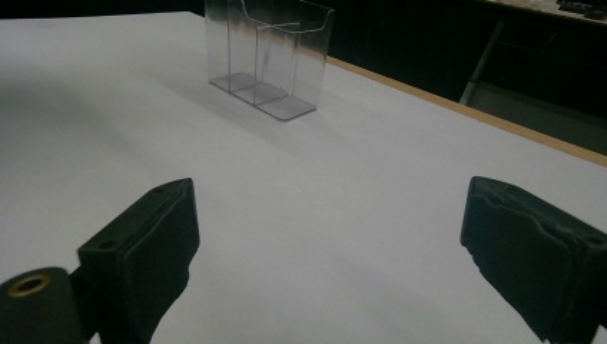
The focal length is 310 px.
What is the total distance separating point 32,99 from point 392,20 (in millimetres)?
1640

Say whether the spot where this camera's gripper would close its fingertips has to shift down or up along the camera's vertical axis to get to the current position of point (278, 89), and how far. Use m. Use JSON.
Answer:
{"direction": "up", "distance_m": 0.089}

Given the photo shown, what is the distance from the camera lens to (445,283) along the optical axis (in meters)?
0.182

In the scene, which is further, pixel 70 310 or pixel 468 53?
pixel 468 53

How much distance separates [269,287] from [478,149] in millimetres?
272

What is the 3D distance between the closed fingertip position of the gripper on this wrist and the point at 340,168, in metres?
0.152

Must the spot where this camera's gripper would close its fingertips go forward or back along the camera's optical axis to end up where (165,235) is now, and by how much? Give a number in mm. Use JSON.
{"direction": "back", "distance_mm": 40}

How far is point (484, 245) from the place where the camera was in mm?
83

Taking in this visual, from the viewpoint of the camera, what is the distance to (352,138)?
307 millimetres

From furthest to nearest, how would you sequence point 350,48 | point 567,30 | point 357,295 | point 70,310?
1. point 350,48
2. point 567,30
3. point 357,295
4. point 70,310

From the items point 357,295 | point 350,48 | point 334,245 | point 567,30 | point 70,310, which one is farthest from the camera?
point 350,48

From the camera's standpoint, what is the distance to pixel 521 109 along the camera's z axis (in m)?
1.473

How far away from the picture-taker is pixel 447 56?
155.4 centimetres

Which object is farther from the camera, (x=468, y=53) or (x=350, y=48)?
(x=350, y=48)

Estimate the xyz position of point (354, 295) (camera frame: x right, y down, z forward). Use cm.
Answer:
(2.8, 6.6, 16.7)

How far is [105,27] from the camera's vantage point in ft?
1.553

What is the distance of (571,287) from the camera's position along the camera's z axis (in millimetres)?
60

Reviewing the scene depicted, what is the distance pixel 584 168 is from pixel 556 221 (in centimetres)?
35.1

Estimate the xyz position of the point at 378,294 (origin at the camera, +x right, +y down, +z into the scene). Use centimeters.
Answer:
(4.2, 6.7, 17.0)

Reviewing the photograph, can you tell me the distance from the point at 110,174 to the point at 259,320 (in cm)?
15.0

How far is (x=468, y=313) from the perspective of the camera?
16.8 centimetres

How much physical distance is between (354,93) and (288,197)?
0.749ft

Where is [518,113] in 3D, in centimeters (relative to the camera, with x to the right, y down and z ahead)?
(104.5, -28.5, 148.6)

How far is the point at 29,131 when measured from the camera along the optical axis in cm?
24.3

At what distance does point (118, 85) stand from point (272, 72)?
0.562 feet

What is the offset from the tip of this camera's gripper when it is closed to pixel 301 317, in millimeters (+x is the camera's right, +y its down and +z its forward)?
(-9, 63, 41)

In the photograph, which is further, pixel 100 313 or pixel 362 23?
pixel 362 23
